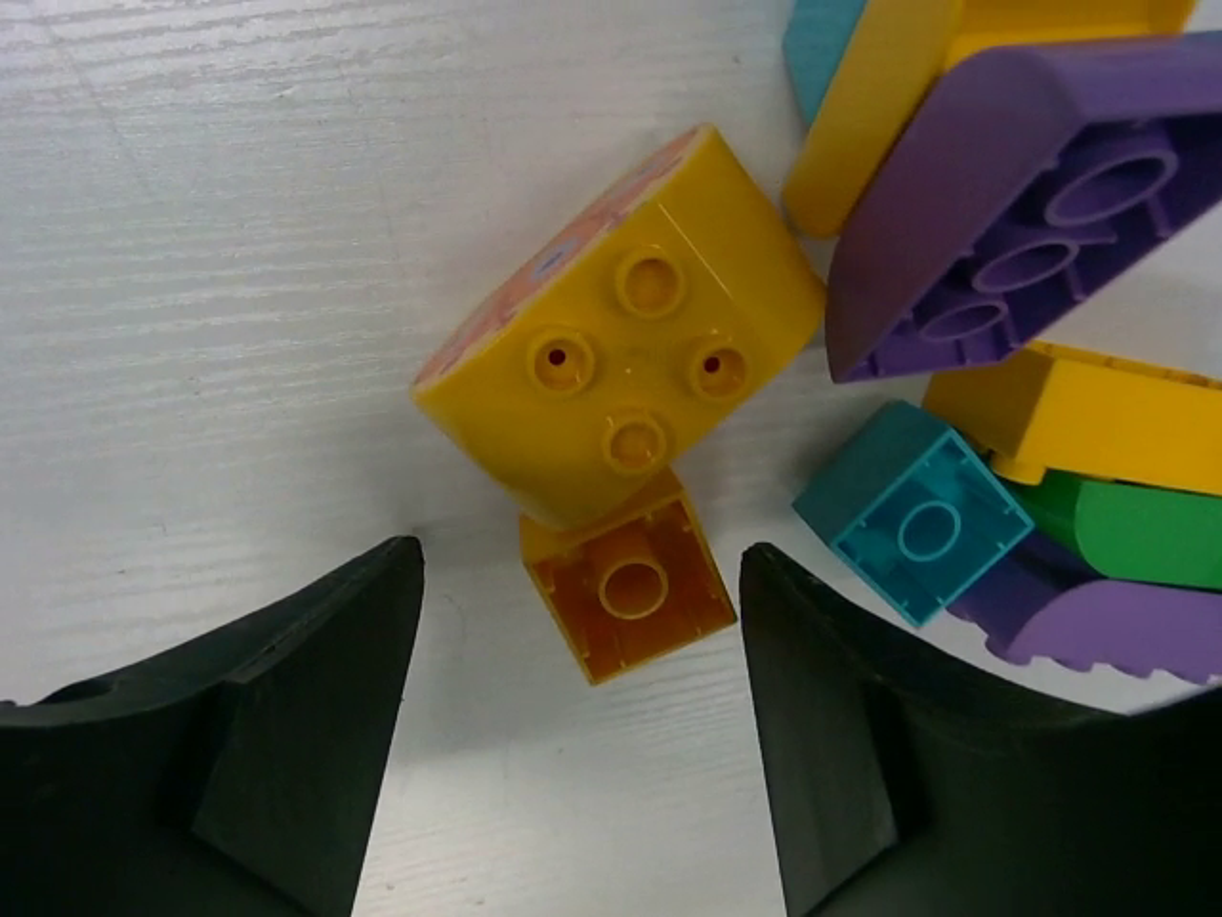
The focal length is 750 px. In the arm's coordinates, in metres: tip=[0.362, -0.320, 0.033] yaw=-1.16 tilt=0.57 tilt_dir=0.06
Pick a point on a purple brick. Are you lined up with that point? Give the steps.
Purple brick: at (1051, 163)
Going straight down, the gripper lands at: (575, 555)
Offset right in the picture ≈ 0.037 m
Offset up in the picture ≈ 0.071 m
Picture right, in the arm's axes = (cos(yaw), sin(yaw)) = (cos(-1.16), sin(-1.16)) = (0.399, -0.917)
Picture up, in the arm's axes = (-sin(yaw), cos(yaw)) = (0.917, 0.399)
Move = offset right * picture right + offset up * picture up = 0.037 * (0.399, -0.917) + 0.071 * (0.917, 0.399) = (0.080, -0.006) m
Target = tip + move = (0.362, -0.320) + (0.080, -0.006) = (0.442, -0.326) m
Length of the move = sqrt(0.080^2 + (-0.006)^2) = 0.080 m
Lined up (within 0.02 m)? 0.080 >= 0.02, so no
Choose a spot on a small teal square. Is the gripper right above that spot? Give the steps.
Small teal square: at (905, 505)
Going straight down, the gripper lands at: (575, 555)
Offset right in the picture ≈ 0.063 m
Offset up in the picture ≈ 0.012 m
Picture right, in the arm's axes = (cos(yaw), sin(yaw)) = (cos(-1.16), sin(-1.16)) = (0.399, -0.917)
Picture up, in the arm's axes = (-sin(yaw), cos(yaw)) = (0.917, 0.399)
Move = offset right * picture right + offset up * picture up = 0.063 * (0.399, -0.917) + 0.012 * (0.917, 0.399) = (0.036, -0.053) m
Target = tip + move = (0.362, -0.320) + (0.036, -0.053) = (0.398, -0.373) m
Length of the move = sqrt(0.036^2 + (-0.053)^2) = 0.064 m
Lined up (within 0.02 m)? 0.064 >= 0.02, so no
